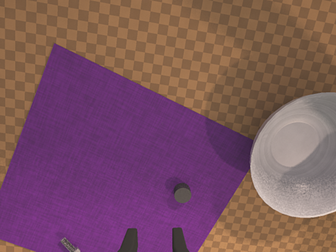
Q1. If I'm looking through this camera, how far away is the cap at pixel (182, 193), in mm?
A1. 424 mm

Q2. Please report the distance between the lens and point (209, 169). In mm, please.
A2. 433 mm

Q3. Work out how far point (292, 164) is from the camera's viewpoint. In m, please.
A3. 0.433 m

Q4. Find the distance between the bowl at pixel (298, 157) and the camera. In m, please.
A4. 0.430 m

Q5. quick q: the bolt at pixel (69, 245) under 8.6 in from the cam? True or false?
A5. False

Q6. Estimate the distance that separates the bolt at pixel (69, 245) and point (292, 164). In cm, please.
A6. 41.3 cm

